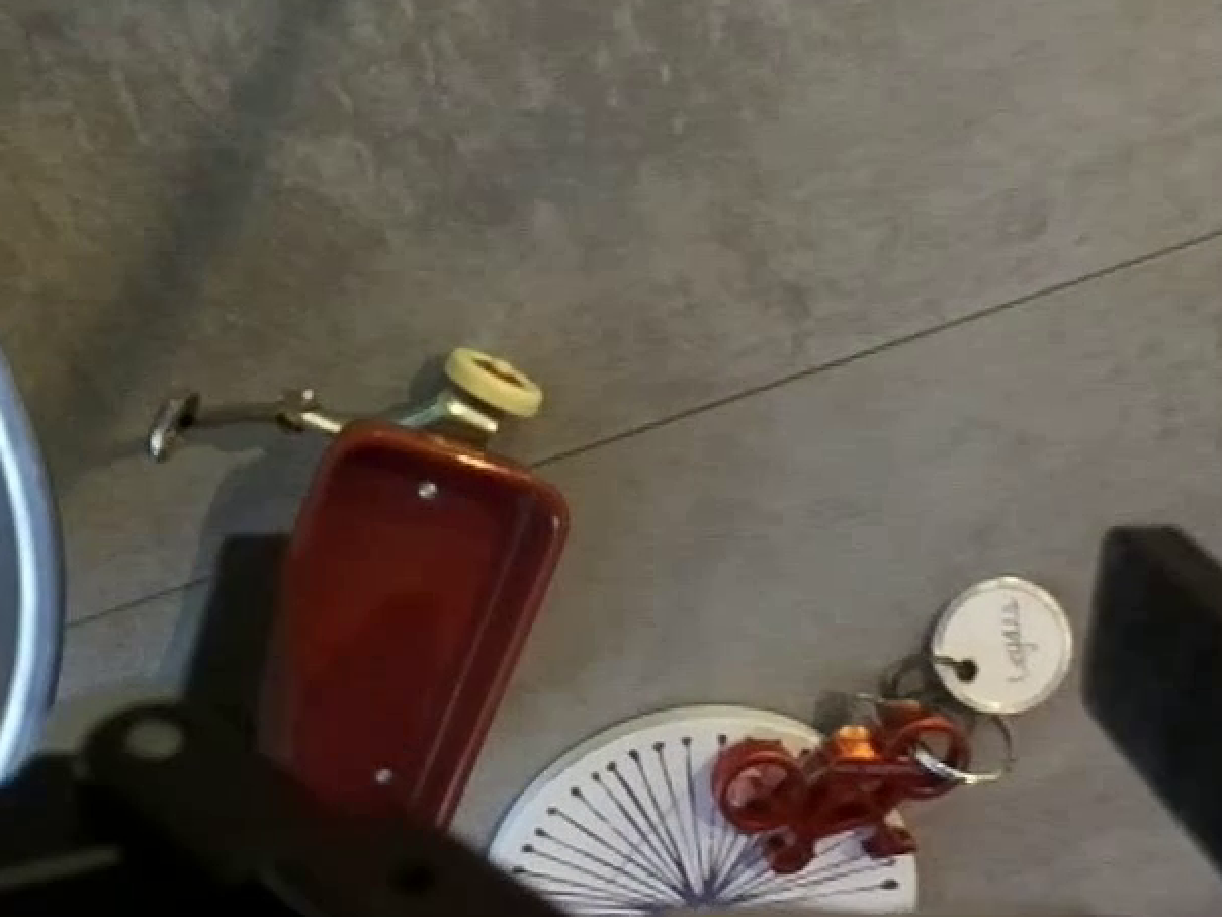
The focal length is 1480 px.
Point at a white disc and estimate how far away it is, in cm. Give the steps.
Pixel: (1000, 632)
Edge pixels: (963, 704), (1041, 587)
Span in pixels = √((1041 - 963)² + (704 - 587)²) = 141 px
Real span ≈ 3.2 cm
Distance = focal length · real span / span in pixels = 1480 · 3.2 / 141 = 33.6 cm
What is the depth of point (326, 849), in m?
0.09
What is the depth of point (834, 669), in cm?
34.2
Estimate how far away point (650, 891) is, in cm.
34.9
